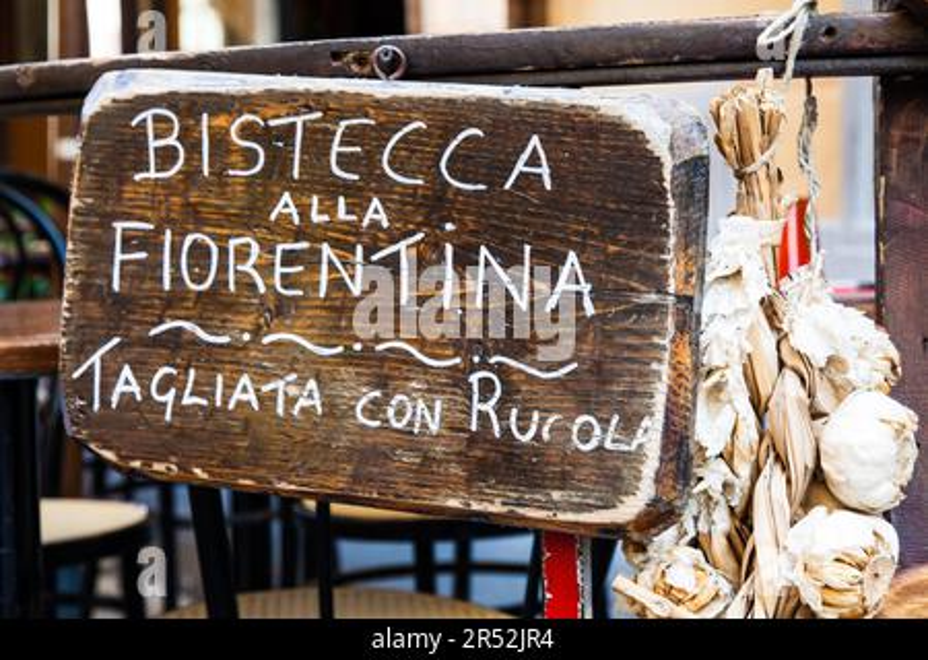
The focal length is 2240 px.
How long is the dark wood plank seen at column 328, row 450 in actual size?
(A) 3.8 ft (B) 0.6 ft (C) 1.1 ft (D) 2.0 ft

C

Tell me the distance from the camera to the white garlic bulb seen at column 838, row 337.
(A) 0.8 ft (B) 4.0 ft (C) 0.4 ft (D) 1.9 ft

B

